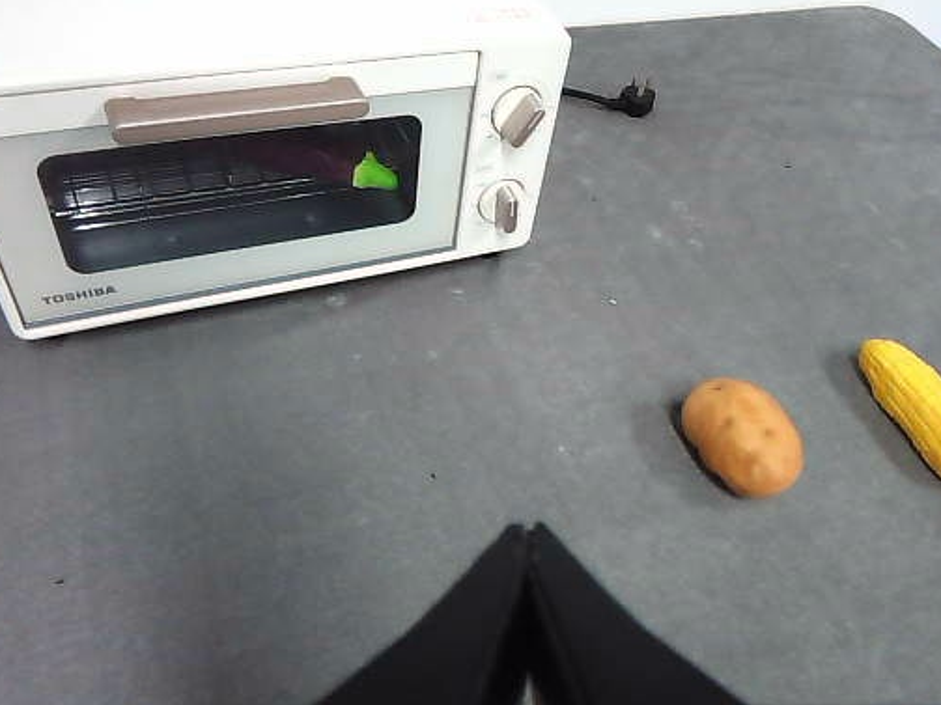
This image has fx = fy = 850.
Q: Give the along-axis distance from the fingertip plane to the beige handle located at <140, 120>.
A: Close to 34.7 centimeters.
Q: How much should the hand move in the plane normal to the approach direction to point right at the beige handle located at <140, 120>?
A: It's 19.6 centimeters left and 4.4 centimeters up.
